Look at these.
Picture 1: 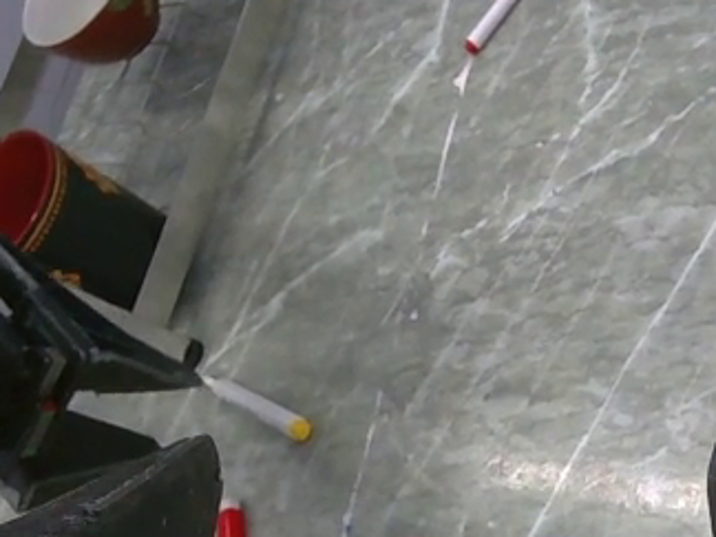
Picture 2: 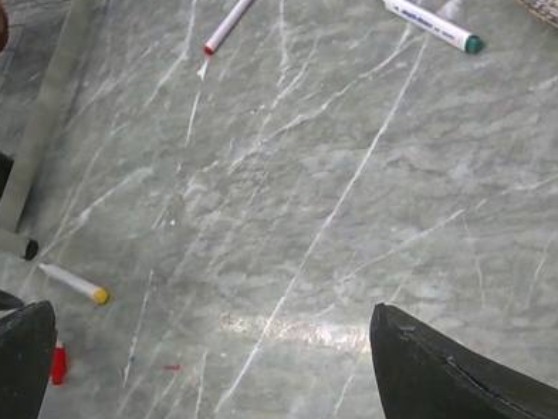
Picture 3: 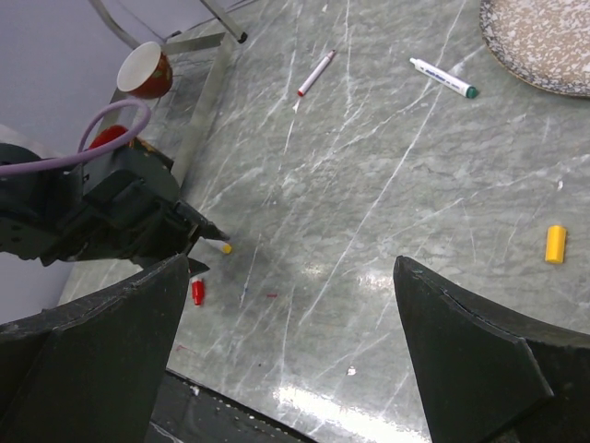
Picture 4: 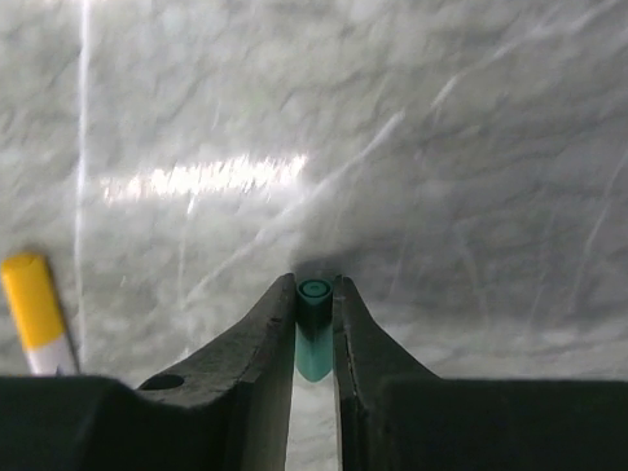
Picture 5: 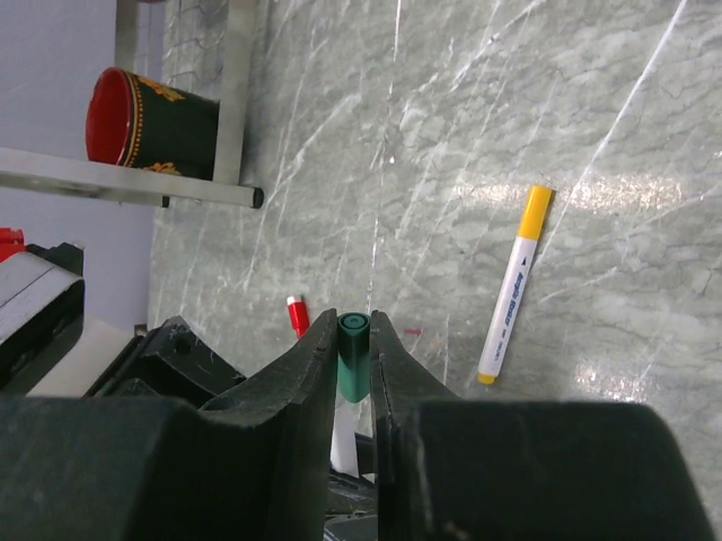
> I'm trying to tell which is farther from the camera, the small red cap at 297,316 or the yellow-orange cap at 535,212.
small red cap
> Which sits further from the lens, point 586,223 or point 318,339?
point 586,223
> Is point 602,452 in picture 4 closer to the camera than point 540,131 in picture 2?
Yes.
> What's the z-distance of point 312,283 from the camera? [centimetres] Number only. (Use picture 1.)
57.2
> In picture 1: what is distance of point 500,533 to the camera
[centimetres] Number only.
40.6
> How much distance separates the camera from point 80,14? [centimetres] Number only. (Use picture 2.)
68.1
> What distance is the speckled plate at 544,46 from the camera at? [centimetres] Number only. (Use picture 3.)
36.9
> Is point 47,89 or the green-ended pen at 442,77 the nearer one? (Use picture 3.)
green-ended pen at 442,77
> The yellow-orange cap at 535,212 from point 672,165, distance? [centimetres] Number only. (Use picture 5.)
6.8
